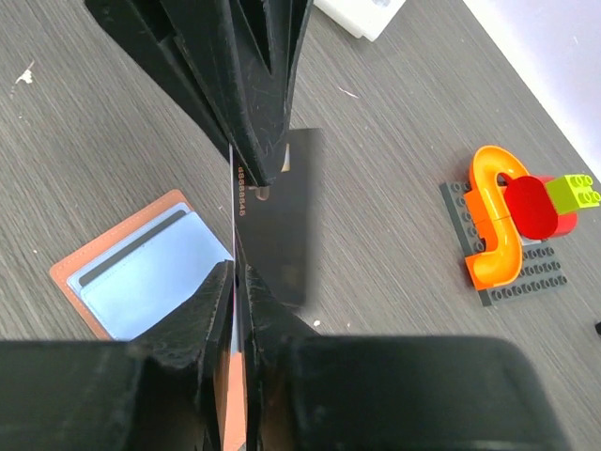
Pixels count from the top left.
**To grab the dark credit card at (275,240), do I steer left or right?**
right

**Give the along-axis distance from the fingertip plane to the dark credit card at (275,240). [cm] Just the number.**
1.5

